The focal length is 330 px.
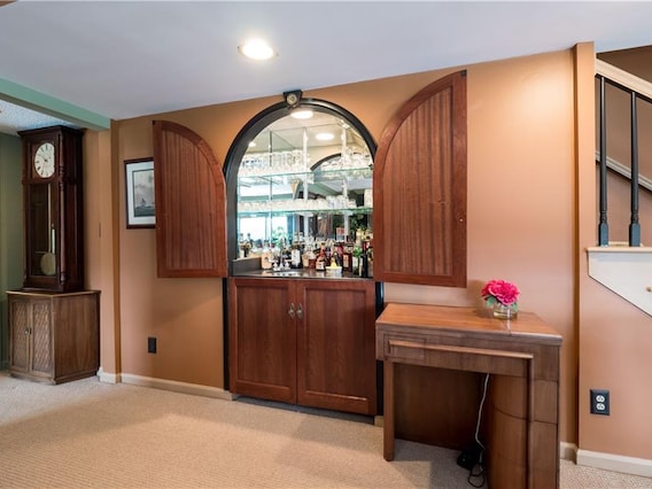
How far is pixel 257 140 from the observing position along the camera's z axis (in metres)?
3.27

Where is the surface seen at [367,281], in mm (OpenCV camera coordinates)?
(280, 247, 2189)

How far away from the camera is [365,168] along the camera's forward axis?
239 centimetres

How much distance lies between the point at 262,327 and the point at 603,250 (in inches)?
84.7

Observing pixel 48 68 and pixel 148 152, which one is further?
pixel 148 152

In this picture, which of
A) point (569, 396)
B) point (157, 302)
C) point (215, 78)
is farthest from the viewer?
point (157, 302)

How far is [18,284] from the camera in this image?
3.49m

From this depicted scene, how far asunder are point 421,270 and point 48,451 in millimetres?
2449

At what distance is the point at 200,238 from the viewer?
250 centimetres

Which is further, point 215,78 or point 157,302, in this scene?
point 157,302

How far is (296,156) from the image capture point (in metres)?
2.61

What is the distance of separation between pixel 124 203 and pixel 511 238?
309cm

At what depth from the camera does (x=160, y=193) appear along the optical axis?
2.57m

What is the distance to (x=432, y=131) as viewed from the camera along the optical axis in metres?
1.93

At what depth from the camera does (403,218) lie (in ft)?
6.61

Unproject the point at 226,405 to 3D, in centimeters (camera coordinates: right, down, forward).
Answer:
(-75, 122, 250)

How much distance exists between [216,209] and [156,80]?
927 mm

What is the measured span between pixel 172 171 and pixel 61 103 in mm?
1017

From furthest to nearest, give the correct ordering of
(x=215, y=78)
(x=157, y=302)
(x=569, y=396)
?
(x=157, y=302), (x=215, y=78), (x=569, y=396)

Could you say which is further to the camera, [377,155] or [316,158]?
[316,158]

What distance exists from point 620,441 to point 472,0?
2.33 meters

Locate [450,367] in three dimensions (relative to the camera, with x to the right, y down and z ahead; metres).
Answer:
(0.60, 0.59, 1.57)

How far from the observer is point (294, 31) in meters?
1.70
